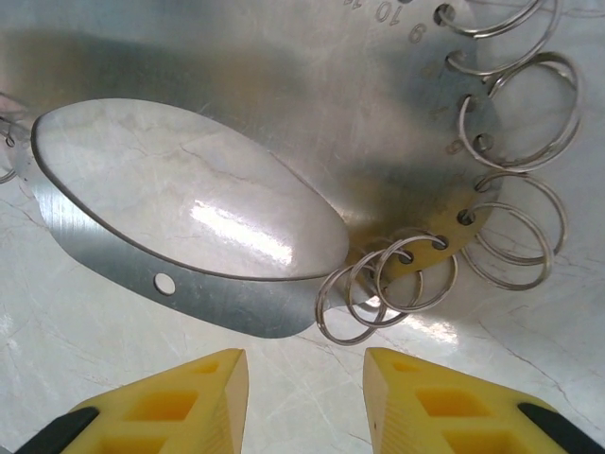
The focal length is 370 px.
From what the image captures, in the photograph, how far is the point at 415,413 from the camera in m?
0.061

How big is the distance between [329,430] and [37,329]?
5.24 inches

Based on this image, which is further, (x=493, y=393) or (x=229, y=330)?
(x=229, y=330)

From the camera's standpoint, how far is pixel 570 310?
3.74 inches

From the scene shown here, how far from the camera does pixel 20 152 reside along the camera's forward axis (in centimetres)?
13.3

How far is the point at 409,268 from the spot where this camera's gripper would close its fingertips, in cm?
3.9

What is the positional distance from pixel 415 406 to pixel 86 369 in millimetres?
152

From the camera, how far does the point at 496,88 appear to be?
0.279 feet

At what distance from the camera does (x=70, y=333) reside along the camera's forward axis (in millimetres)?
156

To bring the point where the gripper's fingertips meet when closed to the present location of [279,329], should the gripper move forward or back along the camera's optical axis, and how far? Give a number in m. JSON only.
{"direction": "forward", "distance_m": 0.031}

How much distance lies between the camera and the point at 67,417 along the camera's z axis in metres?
0.063

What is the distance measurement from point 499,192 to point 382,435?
2.47 inches

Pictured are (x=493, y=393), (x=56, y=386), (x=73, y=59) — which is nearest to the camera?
(x=493, y=393)

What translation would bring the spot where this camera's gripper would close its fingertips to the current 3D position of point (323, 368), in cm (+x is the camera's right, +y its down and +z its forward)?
(0.7, 1.2, 3.1)

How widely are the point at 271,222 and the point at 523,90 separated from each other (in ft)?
0.237

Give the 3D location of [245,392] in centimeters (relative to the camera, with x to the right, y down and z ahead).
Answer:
(-1.3, 4.2, 9.3)

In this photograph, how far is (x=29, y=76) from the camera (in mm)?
122

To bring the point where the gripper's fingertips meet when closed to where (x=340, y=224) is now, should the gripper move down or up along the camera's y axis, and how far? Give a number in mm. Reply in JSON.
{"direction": "up", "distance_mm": 36}

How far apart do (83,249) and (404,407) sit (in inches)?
4.98

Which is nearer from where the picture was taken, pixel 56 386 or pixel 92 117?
pixel 92 117

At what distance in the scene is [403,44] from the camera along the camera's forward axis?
8.8cm

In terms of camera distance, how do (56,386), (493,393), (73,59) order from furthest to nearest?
1. (56,386)
2. (73,59)
3. (493,393)

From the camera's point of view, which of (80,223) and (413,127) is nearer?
(413,127)

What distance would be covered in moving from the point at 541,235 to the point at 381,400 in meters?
0.057

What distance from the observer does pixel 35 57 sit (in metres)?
0.119

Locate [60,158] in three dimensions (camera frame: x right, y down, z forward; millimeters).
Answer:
(-83, -25, 129)

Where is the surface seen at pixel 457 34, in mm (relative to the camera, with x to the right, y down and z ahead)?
(36, -44, 84)
